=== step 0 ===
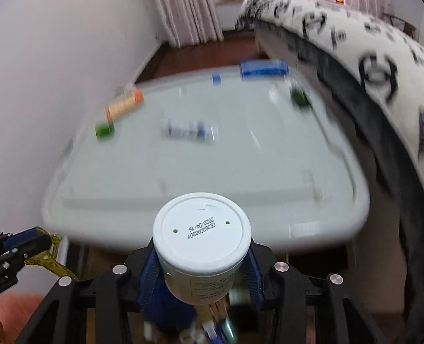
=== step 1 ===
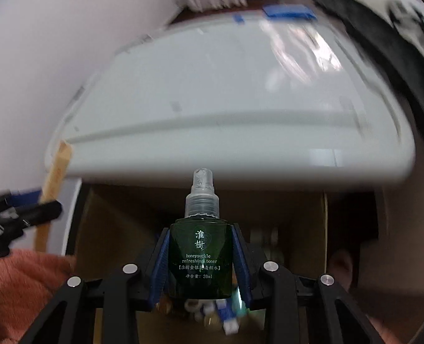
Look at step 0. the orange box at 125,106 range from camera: 45cm
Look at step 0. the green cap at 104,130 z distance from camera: 42cm
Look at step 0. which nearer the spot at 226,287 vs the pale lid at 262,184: The spot at 226,287
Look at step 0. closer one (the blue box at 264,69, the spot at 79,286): The spot at 79,286
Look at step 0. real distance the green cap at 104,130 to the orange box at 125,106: 9cm
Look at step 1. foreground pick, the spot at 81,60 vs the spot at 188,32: The spot at 188,32
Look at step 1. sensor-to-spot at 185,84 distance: 27cm
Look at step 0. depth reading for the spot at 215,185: 29cm
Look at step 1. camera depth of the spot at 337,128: 18cm
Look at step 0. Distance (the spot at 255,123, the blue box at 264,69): 20cm
